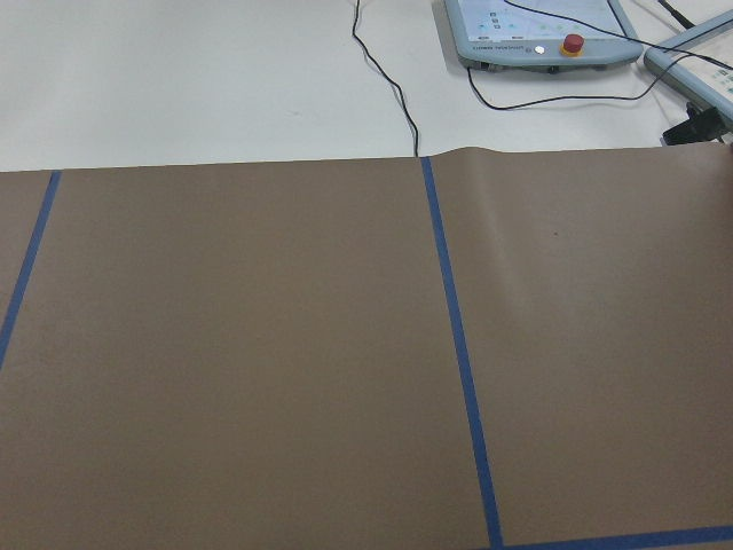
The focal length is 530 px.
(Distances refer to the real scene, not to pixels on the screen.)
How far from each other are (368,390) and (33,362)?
288mm

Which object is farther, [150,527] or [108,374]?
[108,374]

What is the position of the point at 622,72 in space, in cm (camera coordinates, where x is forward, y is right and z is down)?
(85.3, 41.0, -33.0)

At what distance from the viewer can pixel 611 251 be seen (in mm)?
536

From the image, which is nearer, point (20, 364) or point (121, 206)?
point (20, 364)

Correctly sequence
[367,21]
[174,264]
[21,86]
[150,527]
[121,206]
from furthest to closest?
1. [367,21]
2. [21,86]
3. [121,206]
4. [174,264]
5. [150,527]

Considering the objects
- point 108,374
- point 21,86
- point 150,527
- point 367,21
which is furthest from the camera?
point 367,21

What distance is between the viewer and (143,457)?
1.371 feet

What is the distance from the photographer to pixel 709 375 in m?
0.47

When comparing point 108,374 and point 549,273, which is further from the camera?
point 549,273

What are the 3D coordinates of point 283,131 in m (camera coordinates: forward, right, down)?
(0.763, -0.120, -0.210)

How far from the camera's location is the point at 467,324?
48.8 centimetres

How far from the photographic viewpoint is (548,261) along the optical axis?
0.53 m

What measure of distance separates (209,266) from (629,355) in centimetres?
39.7

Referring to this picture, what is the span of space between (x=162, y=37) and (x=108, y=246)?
50.9cm

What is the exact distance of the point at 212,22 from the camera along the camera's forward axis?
35.24 inches

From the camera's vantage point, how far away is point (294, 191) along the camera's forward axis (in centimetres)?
56.6

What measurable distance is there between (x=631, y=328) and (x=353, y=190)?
11.97 inches

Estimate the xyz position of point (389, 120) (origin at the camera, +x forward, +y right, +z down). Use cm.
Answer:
(78.2, 3.3, -23.1)

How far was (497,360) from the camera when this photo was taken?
18.51 inches

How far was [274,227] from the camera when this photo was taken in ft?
1.77

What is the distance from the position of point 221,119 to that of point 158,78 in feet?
0.46
